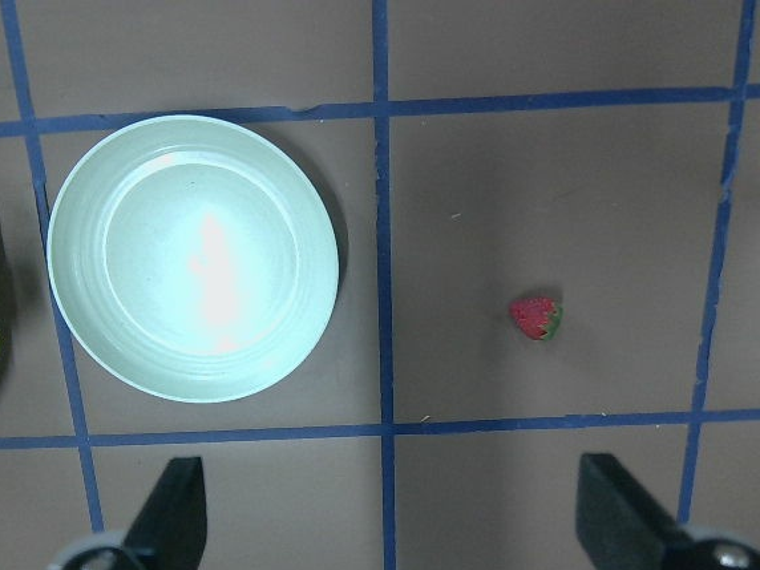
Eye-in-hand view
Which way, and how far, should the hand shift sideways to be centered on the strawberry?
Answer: right by 116 millimeters
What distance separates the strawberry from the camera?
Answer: 432 millimeters
